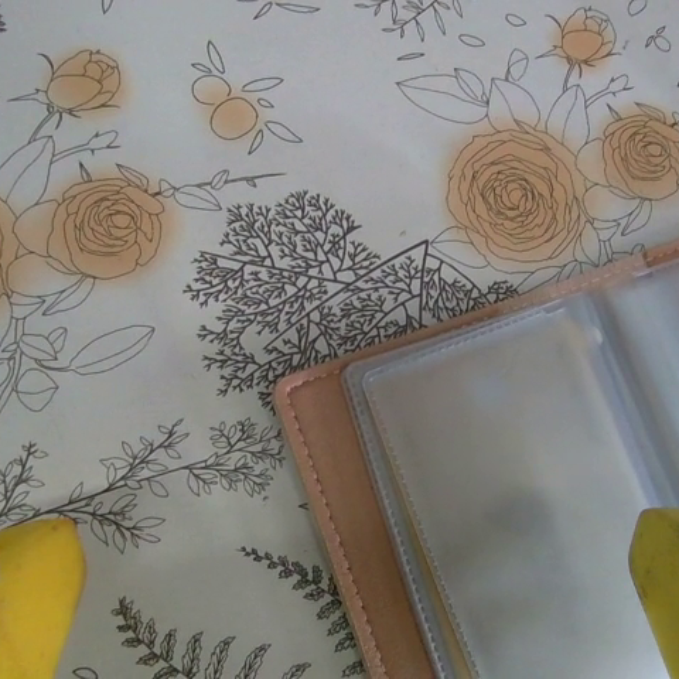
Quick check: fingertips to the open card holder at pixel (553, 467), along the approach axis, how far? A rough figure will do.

about 39 mm

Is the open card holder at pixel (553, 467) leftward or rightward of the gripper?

right

